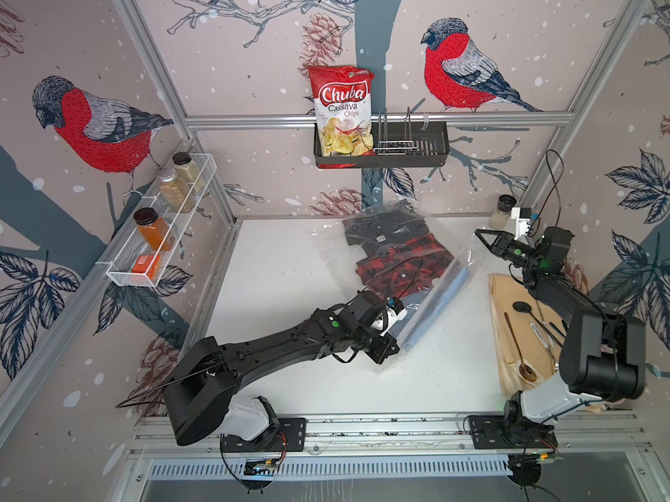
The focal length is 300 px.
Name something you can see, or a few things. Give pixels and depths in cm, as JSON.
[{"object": "orange sauce jar", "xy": [151, 226], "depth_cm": 67.2}, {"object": "spice jar black lid", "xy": [180, 158], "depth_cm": 81.5}, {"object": "red Chuba cassava chips bag", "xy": [342, 96], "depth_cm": 83.0}, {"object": "pepper grinder black cap", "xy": [505, 203], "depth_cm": 112.3}, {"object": "small orange box", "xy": [144, 264], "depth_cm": 67.9}]
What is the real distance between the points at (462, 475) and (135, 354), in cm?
85.0
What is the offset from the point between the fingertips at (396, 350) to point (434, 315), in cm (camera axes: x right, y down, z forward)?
10.8, -7.8, 5.0
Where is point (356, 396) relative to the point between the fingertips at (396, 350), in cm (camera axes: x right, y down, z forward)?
-10.4, 13.5, 3.4
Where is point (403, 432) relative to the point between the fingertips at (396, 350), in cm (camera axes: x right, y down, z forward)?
1.4, 19.7, -2.0
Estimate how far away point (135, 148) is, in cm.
78.1
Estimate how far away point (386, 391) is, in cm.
82.6
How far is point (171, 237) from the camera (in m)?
0.73
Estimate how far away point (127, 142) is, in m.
0.76
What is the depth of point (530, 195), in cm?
118.5
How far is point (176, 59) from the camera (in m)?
0.84
